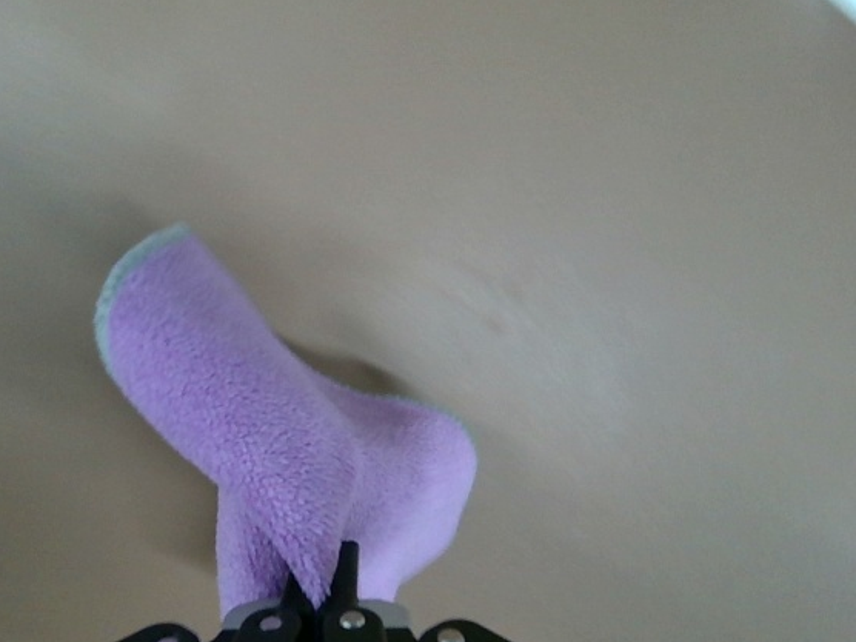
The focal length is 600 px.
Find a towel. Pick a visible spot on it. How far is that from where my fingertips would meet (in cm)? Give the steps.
Where the fingertips would meet: at (328, 570), depth: about 16.4 cm
Towel: at (317, 462), depth: about 16.4 cm
Forward = object depth - fingertip depth = 16.4 - 16.4 = 0.0 cm
Right of the fingertips: about -0.3 cm
Down from the fingertips: about -3.0 cm
Straight-line distance = sqrt(forward^2 + right^2 + down^2) = sqrt(0.0^2 + (-0.3)^2 + (-3.0)^2) = 3.0 cm
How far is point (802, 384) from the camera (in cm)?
32.4
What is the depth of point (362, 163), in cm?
30.2
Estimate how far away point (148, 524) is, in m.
0.322
